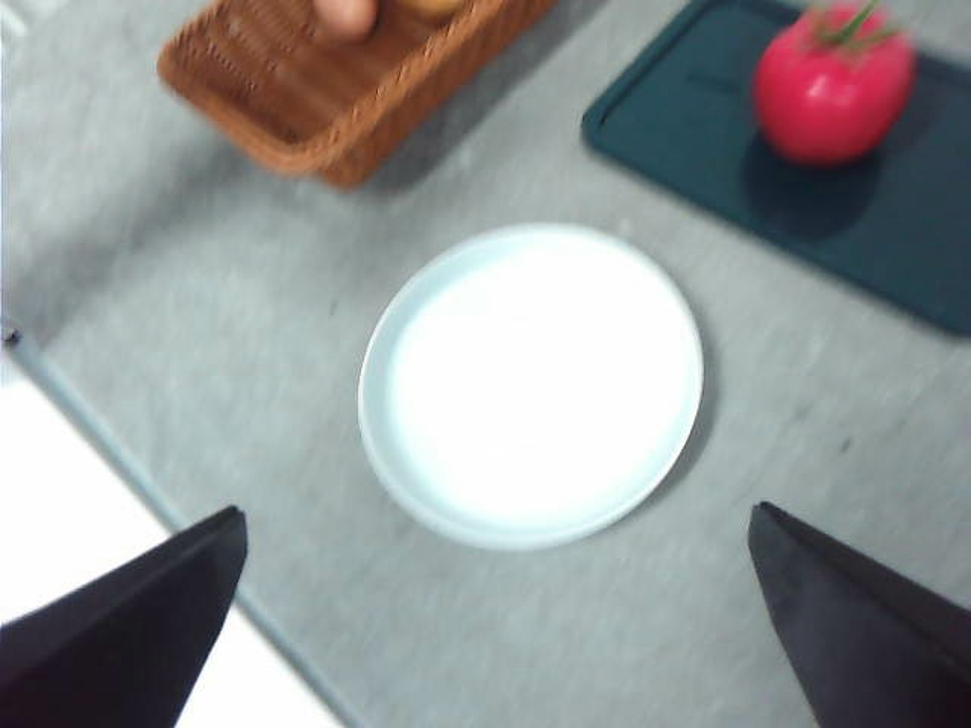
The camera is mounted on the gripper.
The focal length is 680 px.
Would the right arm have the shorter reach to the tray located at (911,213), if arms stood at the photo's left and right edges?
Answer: yes
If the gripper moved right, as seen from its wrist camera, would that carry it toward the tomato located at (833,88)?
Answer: yes
